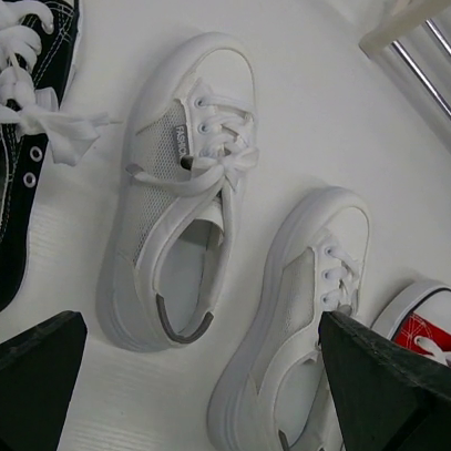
Prompt: Quick one: is the white sneaker located at [270, 410] leftward of the tool tip?
Response: No

Prompt: Given the gripper's current pointing direction, how far ahead of the fingertips is the silver rod located at [396, 44]?
Response: Approx. 35.5cm

Prompt: Estimate the camera's range to the white sneaker located at [270, 410].
Response: Approx. 29.1cm

Prompt: Sideways adjustment for the silver rod located at [396, 44]?
Response: Right: 18.1cm

